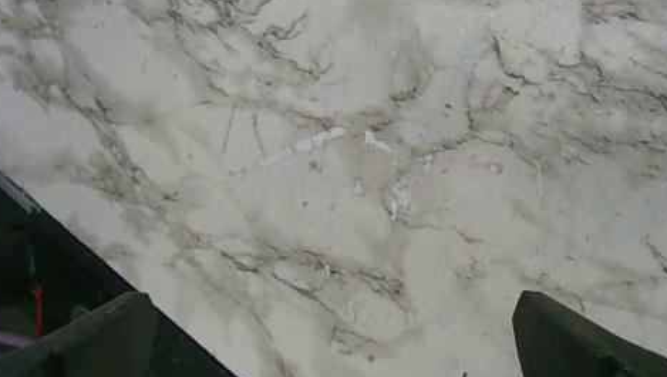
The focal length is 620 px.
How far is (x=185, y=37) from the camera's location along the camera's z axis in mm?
391

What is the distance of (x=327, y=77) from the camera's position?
335 mm

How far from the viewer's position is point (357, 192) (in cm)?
32.9

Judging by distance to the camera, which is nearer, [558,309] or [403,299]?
[558,309]

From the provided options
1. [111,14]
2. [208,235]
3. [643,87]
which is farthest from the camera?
[111,14]

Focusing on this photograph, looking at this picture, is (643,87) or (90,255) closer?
(643,87)

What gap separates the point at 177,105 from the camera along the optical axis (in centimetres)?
39.8

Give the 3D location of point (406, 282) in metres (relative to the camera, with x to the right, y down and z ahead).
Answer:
(0.038, 0.049, 0.317)

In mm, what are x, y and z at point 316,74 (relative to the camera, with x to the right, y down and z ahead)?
(-9, -61, 339)

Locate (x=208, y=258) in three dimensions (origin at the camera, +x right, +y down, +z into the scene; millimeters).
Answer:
(-79, 45, 392)

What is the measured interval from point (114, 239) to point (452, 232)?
0.26 metres

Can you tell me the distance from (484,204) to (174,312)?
0.751ft

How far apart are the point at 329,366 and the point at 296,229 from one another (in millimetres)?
80

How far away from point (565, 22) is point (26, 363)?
0.809ft

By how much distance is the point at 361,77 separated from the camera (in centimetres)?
32.4

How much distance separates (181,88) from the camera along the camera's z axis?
0.40 meters

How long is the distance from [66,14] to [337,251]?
0.27 m

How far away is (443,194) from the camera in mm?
302

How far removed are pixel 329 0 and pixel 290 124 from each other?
0.07 m

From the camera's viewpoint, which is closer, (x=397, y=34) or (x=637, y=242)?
(x=637, y=242)

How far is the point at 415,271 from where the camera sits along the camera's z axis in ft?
1.03

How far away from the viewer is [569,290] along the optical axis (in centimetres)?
27.1

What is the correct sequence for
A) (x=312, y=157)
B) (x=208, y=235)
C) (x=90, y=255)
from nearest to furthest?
(x=312, y=157) < (x=208, y=235) < (x=90, y=255)
